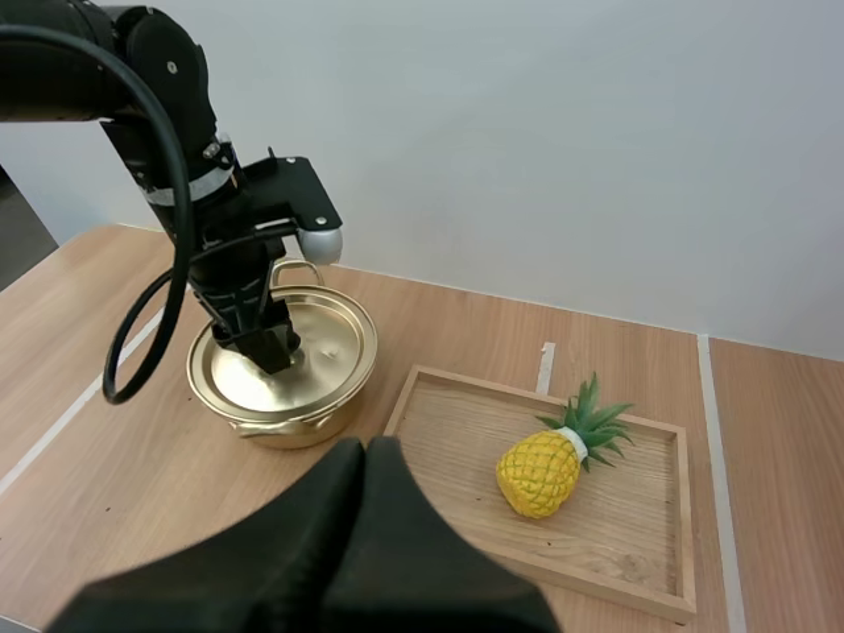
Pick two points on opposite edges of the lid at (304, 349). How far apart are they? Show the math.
Real size ~ 16.3 cm
Opposite edges: (203, 401), (369, 316)
Size in pixels = sqrt((369 - 203)**2 + (401 - 316)**2) = 186 px
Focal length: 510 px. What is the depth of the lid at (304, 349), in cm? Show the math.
Depth = focal length * real size / size in pixels = 510 * 16.3 / 186 = 44.7 cm
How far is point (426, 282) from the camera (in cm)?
64.0
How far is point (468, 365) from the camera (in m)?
0.545
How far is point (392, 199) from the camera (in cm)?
56.6
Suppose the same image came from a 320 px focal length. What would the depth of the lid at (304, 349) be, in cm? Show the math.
Depth = focal length * real size / size in pixels = 320 * 16.3 / 186 = 28.0 cm
